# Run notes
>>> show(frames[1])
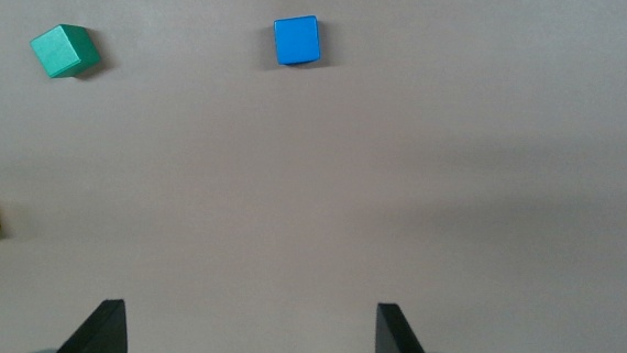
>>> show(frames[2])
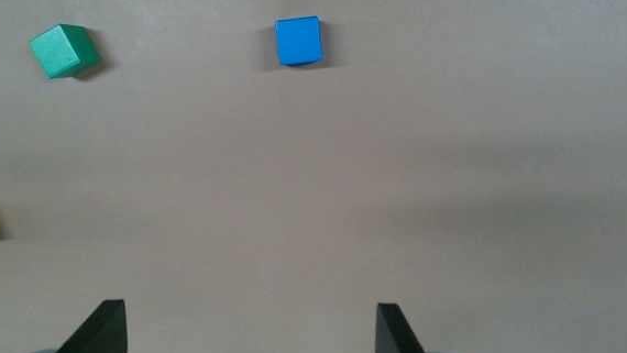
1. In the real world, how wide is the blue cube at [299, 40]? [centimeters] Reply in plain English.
To fit around the blue cube at [299, 40], the fingers should spread 5.1 cm.
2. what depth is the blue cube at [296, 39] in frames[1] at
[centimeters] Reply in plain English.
The camera is separated from the blue cube at [296, 39] in frames[1] by 48.6 cm.
